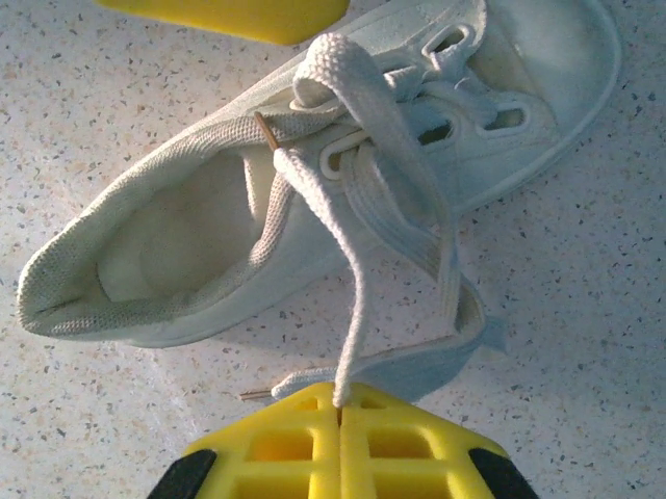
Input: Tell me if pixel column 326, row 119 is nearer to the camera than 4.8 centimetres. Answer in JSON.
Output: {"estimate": false}
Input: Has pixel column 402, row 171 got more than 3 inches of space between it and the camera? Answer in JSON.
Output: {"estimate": true}
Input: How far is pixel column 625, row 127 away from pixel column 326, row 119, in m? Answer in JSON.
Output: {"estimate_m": 0.179}
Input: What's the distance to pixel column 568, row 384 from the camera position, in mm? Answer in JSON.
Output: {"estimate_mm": 216}
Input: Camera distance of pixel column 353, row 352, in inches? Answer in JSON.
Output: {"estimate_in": 3.3}
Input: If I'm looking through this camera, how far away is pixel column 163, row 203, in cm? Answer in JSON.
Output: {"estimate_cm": 14.0}
